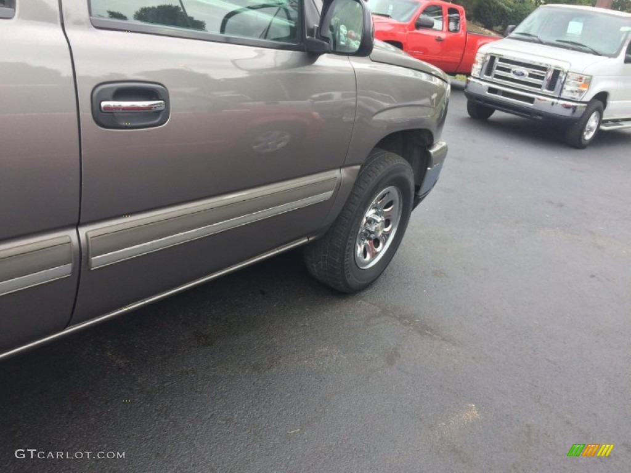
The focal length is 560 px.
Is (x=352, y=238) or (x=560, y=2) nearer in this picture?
(x=352, y=238)

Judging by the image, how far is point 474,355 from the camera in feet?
10.5

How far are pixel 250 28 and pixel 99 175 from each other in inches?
38.5

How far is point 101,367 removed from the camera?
265 cm

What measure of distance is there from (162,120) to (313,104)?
848 mm

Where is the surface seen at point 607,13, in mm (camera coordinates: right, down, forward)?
(4781, -3652, 9141)

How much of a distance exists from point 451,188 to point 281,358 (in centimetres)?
372

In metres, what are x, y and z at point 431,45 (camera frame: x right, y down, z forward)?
(2.44, -4.02, 11.79)

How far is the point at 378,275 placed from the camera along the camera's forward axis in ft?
12.4

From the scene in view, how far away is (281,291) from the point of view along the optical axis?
3.57m

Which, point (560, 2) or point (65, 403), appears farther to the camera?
point (560, 2)

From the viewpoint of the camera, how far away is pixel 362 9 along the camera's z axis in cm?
276

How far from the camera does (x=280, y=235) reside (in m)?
2.80

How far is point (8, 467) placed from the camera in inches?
81.6

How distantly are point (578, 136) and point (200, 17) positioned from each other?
7976mm

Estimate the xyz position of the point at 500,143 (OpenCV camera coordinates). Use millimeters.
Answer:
(2798, -1416, 8477)

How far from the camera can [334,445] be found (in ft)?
7.93

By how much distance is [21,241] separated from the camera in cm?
167

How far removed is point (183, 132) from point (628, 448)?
2493mm

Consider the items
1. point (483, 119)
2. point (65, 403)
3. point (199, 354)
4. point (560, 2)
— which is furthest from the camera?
point (560, 2)

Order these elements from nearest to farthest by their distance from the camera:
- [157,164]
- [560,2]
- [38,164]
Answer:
1. [38,164]
2. [157,164]
3. [560,2]

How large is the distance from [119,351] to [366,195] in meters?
1.59
